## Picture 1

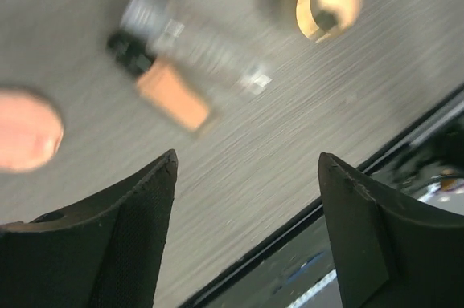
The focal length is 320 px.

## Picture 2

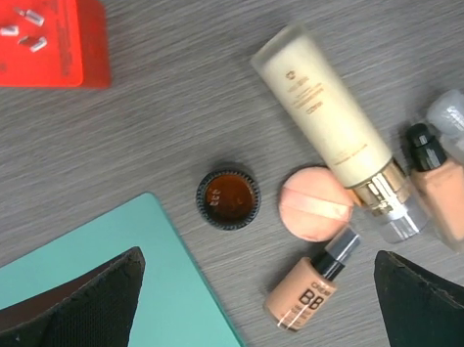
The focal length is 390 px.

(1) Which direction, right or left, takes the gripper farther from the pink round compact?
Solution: Left
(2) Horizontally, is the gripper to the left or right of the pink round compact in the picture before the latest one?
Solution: Right
